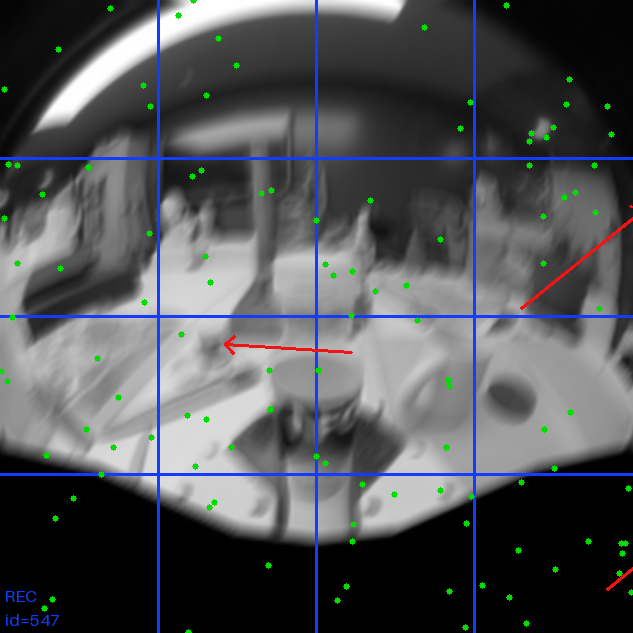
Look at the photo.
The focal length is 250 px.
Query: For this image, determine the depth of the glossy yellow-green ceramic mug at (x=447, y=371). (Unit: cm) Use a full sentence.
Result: From the look of it, the glossy yellow-green ceramic mug at (x=447, y=371) is 20.8 centimetres from the camera.
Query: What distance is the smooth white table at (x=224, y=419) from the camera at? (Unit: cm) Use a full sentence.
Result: The estimated depth of the smooth white table at (x=224, y=419) from the camera is 24.7 centimetres.
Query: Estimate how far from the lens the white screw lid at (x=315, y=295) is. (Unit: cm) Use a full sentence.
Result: The white screw lid at (x=315, y=295) sits 9.0 centimetres from the camera.
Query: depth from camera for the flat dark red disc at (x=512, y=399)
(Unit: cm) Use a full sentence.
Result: The estimated depth of the flat dark red disc at (x=512, y=399) from the camera is 24.5 centimetres.
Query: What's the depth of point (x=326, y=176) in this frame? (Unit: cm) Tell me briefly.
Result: Point (x=326, y=176) is at a depth of 214.1 centimetres.
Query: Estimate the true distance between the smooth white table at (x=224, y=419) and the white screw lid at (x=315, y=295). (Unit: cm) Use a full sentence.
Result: From the smooth white table at (x=224, y=419) to the white screw lid at (x=315, y=295) it is 22.6 centimetres.
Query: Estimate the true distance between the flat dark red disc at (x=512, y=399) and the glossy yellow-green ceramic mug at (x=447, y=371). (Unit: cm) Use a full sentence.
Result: The distance of the flat dark red disc at (x=512, y=399) from the glossy yellow-green ceramic mug at (x=447, y=371) is about 16.6 centimetres.
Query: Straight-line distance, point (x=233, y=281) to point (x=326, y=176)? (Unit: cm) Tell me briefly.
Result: The estimated distance from point (x=326, y=176) to point (x=233, y=281) is 185.9 centimetres.
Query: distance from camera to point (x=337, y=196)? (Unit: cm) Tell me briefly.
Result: Point (x=337, y=196) appears at a camera distance of 221.1 centimetres.
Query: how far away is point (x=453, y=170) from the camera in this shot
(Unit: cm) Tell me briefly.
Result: Point (x=453, y=170) has a depth from the camera of 203.3 centimetres.
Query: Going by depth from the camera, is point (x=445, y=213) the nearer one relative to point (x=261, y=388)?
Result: no
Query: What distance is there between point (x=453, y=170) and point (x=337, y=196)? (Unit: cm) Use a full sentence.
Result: Measured in 3D, the distance from point (x=453, y=170) to point (x=337, y=196) is 136.2 centimetres.
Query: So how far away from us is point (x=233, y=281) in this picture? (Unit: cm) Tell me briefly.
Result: The distance from the camera to point (x=233, y=281) is 80.2 centimetres.
